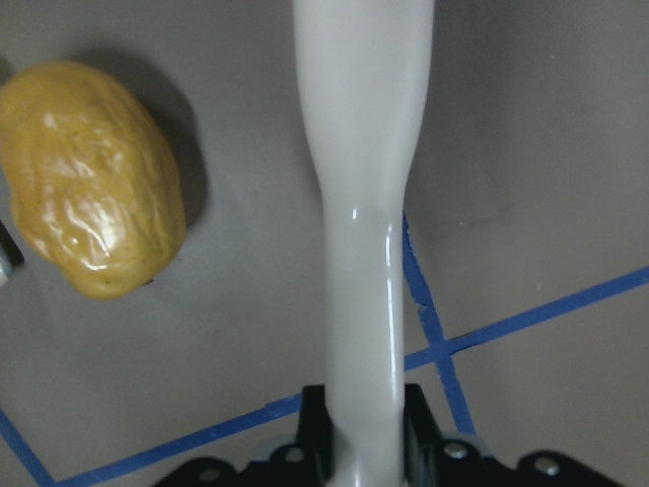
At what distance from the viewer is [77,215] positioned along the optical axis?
17.0 centimetres

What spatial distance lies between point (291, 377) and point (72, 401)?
0.386 ft

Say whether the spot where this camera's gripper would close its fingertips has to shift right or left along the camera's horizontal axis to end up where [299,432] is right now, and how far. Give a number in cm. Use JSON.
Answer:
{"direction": "left", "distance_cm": 1.9}

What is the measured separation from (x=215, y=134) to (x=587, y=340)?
228mm

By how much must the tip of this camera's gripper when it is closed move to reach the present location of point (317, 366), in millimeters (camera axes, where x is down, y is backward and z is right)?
(8, -95, -16)

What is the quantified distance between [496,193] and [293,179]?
100 mm

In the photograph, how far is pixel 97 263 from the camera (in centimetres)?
17.6

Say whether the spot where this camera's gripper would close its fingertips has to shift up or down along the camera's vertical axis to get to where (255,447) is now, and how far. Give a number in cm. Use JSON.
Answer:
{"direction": "down", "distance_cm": 5.8}

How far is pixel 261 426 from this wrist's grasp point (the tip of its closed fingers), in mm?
123

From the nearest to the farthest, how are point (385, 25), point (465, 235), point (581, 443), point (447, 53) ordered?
point (385, 25) < point (447, 53) < point (465, 235) < point (581, 443)

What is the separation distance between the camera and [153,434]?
0.261m

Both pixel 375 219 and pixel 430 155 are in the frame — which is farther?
pixel 430 155

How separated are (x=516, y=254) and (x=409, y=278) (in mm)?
57

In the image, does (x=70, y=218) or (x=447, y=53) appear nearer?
(x=70, y=218)

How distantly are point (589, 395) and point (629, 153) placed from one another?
140mm

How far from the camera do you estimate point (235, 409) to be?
0.853 feet

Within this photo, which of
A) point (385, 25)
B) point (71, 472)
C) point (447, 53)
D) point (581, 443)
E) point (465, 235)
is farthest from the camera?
point (581, 443)

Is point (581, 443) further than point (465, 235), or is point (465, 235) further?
point (581, 443)

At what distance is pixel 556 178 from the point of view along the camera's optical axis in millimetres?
232

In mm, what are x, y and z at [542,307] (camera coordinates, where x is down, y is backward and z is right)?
(34, -254, 117)

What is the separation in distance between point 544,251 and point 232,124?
0.169m

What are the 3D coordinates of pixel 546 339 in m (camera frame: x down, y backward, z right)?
(0.052, -0.261, 0.122)

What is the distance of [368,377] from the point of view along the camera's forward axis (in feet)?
0.470

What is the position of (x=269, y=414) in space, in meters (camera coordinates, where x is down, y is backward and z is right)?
(0.094, -0.262, -0.032)

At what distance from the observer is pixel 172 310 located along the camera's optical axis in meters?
0.239

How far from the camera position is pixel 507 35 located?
210 millimetres

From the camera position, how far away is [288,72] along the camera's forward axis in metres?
0.208
